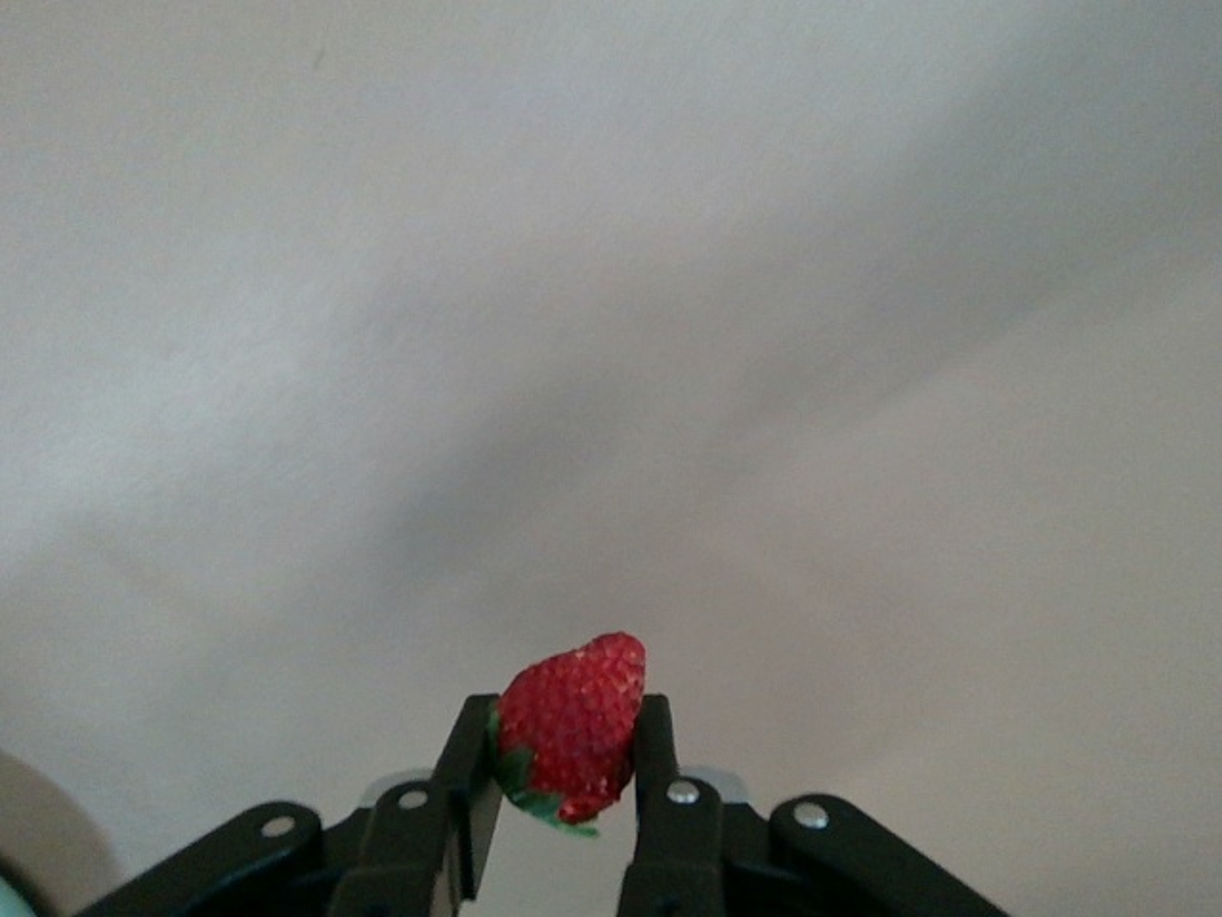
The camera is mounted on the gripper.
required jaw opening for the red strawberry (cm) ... 3
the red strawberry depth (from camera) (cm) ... 14
